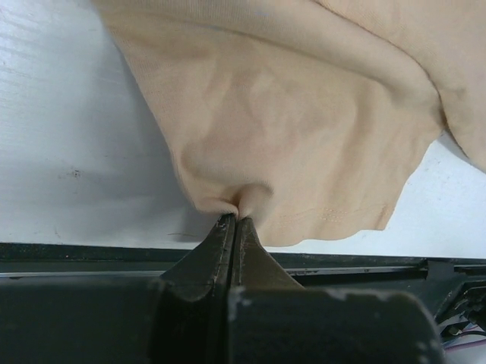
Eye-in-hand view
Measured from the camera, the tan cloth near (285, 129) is 15.9 cm away.
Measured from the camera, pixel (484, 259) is 39.4 cm away.
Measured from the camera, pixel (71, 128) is 12.5 cm away.
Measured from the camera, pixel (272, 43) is 14.0 cm away.
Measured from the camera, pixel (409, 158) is 21.2 cm away.
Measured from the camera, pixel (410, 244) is 28.3 cm away.
